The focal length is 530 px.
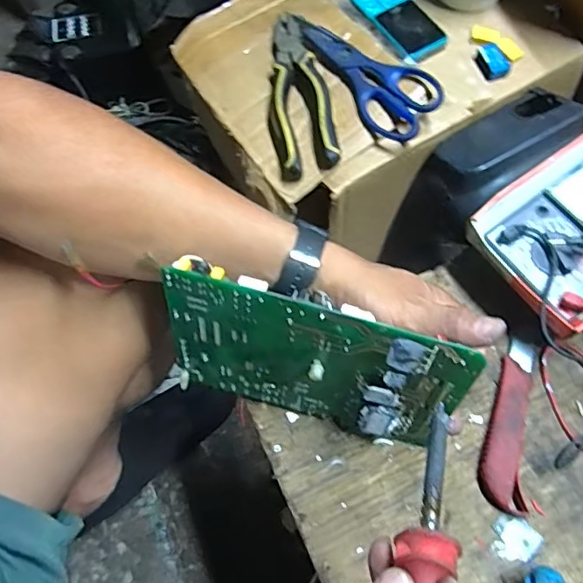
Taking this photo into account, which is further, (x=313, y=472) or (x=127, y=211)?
(x=313, y=472)

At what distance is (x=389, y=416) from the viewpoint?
1.268ft

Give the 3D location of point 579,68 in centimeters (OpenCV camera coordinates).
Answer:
(31.0, -24.1, 52.7)

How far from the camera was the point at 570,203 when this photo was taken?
44.4cm

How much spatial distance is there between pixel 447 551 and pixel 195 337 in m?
0.220

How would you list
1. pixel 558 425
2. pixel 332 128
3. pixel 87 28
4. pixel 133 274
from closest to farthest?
pixel 133 274 → pixel 558 425 → pixel 332 128 → pixel 87 28

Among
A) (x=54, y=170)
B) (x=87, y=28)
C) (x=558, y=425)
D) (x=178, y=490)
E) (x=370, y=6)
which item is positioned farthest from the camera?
(x=87, y=28)

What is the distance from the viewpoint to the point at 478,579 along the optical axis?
1.274 ft

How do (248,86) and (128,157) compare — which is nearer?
(128,157)

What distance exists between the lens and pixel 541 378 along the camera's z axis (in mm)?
440

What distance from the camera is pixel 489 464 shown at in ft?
1.326

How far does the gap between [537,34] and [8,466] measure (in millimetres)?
640

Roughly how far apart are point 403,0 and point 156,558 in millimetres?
730

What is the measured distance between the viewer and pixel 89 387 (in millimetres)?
441

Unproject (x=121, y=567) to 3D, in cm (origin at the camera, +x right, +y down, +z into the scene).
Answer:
(-20.8, 34.1, 71.4)

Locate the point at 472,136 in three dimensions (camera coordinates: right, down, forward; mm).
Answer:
(177, -152, 494)

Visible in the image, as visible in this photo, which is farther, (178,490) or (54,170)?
(178,490)

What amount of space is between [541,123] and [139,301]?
39.3 cm

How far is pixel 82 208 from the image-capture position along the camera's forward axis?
1.086ft

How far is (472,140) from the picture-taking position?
1.615 ft

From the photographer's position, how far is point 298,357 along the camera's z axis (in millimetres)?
375

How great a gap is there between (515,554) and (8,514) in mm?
386

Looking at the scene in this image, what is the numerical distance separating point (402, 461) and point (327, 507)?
2.69 inches
